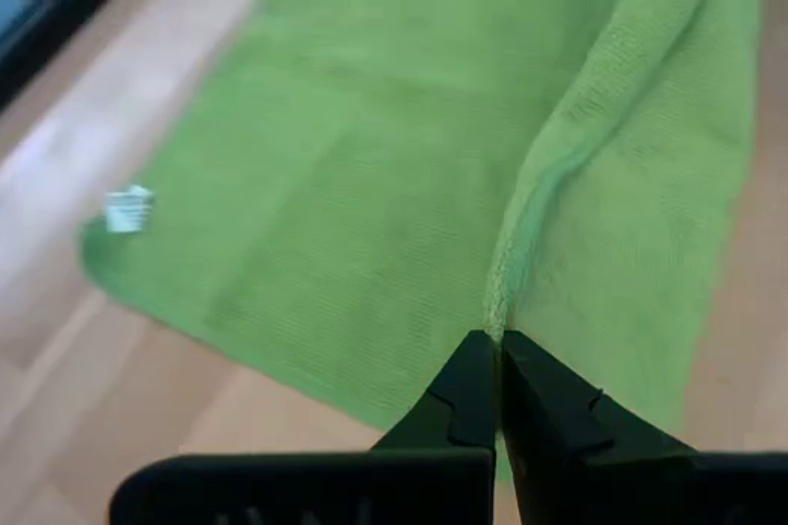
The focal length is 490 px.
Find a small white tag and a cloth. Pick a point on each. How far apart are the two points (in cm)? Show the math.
Small white tag: pixel (128, 203), depth ≈ 25.3 cm
Cloth: pixel (438, 160), depth ≈ 23.6 cm
Difference in the image plane ≈ 16.4 cm
Depth difference = 25.3 - 23.6 = 1.7 cm
Straight-line distance = sqrt(difference in the image plane^2 + depth difference^2) = sqrt(16.4^2 + 1.7^2) = 16.5 cm
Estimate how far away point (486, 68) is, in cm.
25.1
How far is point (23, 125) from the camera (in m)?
0.284
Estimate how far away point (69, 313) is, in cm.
23.4
